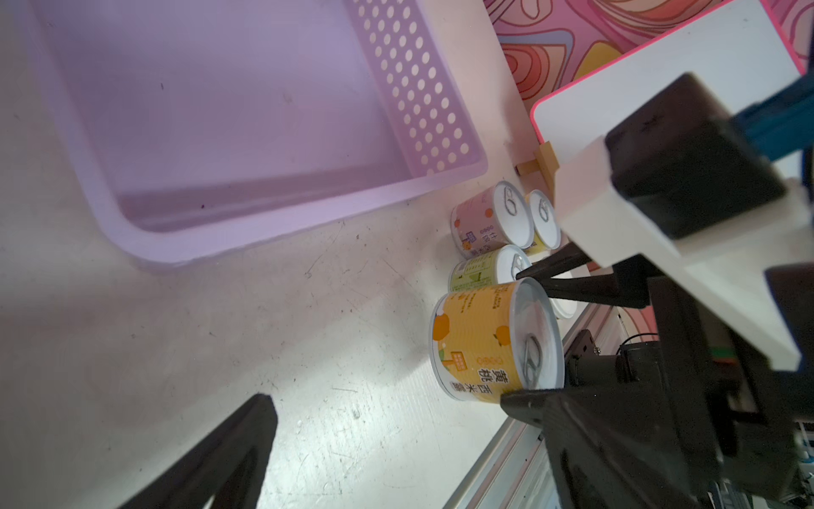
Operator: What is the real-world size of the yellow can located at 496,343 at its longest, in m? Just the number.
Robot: 0.096
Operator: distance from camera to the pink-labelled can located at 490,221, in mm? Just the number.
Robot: 293
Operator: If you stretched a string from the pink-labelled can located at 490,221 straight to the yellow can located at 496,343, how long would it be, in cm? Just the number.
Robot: 14.4
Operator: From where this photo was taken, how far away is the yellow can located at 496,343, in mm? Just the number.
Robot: 178
